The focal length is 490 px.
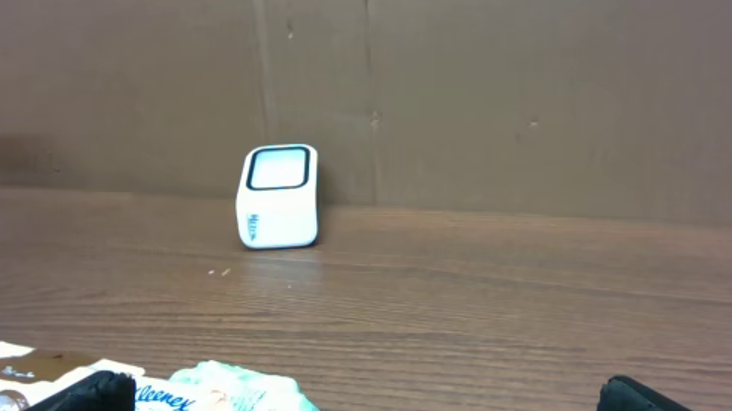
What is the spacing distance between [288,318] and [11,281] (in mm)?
327

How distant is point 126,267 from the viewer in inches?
21.04

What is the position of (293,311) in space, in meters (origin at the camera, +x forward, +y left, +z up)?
(0.442, 0.066, -0.097)

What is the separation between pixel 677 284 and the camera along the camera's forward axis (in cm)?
45.0

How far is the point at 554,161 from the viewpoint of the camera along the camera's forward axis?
0.58 meters

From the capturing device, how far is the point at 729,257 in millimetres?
490

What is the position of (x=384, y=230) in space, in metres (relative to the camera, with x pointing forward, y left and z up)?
(0.591, -0.023, -0.030)

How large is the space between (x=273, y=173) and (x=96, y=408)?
0.50m

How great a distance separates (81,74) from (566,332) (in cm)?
72.5

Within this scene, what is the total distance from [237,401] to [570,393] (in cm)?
24.5

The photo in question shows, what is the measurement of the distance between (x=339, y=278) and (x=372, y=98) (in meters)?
0.24

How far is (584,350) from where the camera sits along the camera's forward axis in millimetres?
374

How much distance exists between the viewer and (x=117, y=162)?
75.9 centimetres

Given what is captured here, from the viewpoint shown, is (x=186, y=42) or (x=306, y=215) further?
(x=186, y=42)

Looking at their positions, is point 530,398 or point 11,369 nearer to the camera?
point 530,398

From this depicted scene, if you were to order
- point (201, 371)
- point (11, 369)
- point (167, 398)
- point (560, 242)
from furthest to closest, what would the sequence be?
point (560, 242)
point (11, 369)
point (201, 371)
point (167, 398)

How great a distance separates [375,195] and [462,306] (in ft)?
0.84

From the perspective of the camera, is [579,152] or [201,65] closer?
[579,152]

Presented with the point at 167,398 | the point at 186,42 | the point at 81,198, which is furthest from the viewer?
the point at 81,198

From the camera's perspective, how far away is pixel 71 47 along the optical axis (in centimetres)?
69.9

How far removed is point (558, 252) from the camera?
20.40 inches

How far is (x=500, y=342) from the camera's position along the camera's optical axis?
38.8cm

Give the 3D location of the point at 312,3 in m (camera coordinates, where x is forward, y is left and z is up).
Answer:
(0.584, 0.063, 0.240)
